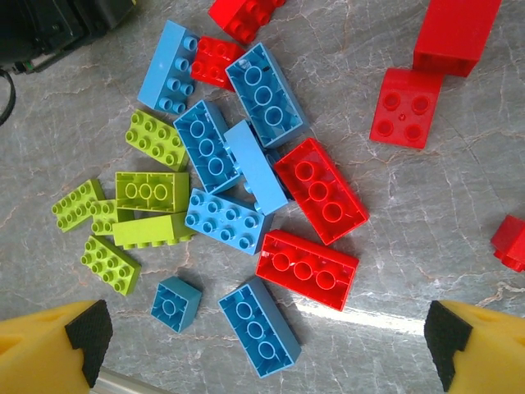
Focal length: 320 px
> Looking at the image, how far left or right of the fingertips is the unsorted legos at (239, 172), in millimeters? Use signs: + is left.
+19
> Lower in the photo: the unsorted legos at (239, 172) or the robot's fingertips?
the robot's fingertips
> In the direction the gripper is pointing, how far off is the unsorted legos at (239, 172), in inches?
5.5
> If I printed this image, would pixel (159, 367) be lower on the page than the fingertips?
yes
